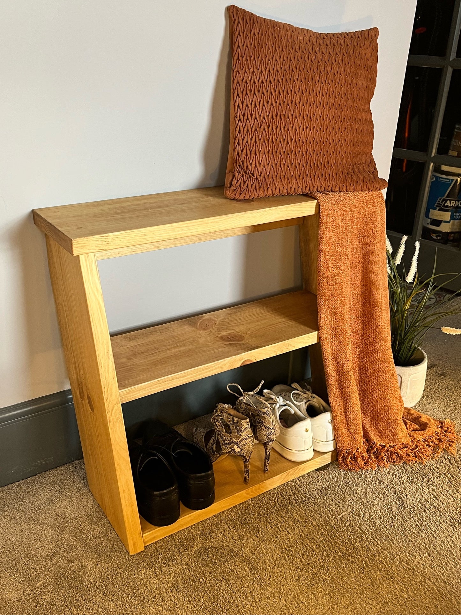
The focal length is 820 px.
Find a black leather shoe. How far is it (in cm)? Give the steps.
Location: (154, 485)
Edges: (133, 440), (167, 524)
Span in pixels = √((167 - 133)² + (524 - 440)²) = 91 px
Actual span ≈ 20.1 cm
Distance from the camera = focal length × actual span / span in pixels = 820 × 20.1 / 91 = 181.1 cm
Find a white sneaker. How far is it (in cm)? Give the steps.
Location: (291, 429)
Edges: (266, 388), (305, 461)
Span in pixels = √((305 - 266)² + (461 - 388)²) = 83 px
Actual span ≈ 19.9 cm
Distance from the camera = focal length × actual span / span in pixels = 820 × 19.9 / 83 = 196.6 cm
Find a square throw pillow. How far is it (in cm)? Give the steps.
Location: (300, 109)
Edges: (289, 25), (307, 191)
Span in pixels = √((307 - 289)² + (191 - 25)²) = 167 px
Actual span ≈ 38.1 cm
Distance from the camera = focal length × actual span / span in pixels = 820 × 38.1 / 167 = 187.1 cm
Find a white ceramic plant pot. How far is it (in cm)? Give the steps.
Location: (412, 379)
Edges: (405, 407), (420, 348)
Span in pixels = √((420 - 405)² + (407 - 348)²) = 61 px
Actual span ≈ 16.5 cm
Distance from the camera = focal length × actual span / span in pixels = 820 × 16.5 / 61 = 221.8 cm
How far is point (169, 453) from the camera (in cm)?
190.3
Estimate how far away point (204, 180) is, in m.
1.966
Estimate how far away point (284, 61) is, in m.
1.843
